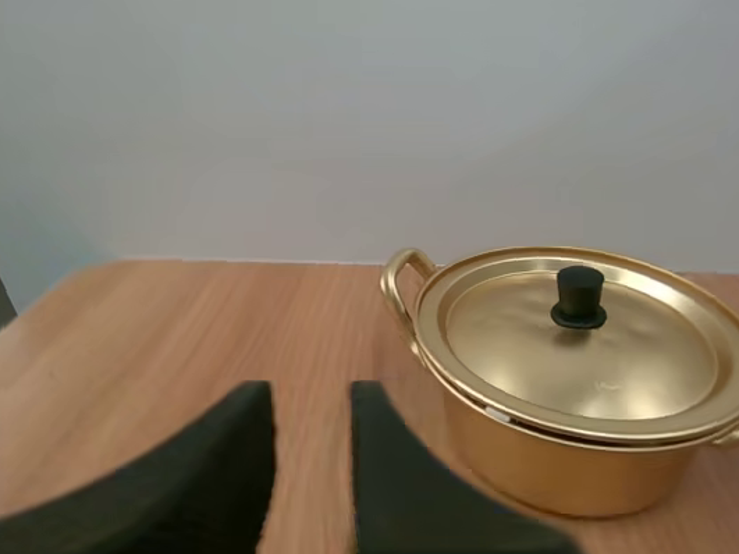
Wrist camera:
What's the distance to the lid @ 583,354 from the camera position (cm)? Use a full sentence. The estimated depth of the lid @ 583,354 from the camera is 26 cm.
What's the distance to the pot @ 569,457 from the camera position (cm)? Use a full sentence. The depth of the pot @ 569,457 is 23 cm.
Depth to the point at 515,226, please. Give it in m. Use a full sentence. In this image, the depth of the point at 515,226 is roughly 0.47 m.
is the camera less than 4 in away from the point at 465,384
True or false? False
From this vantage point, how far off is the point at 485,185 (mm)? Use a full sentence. The camera is separated from the point at 485,185 by 456 mm.
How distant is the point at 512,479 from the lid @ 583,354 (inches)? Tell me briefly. Straight-line distance, the lid @ 583,354 to the point at 512,479: 3 in.
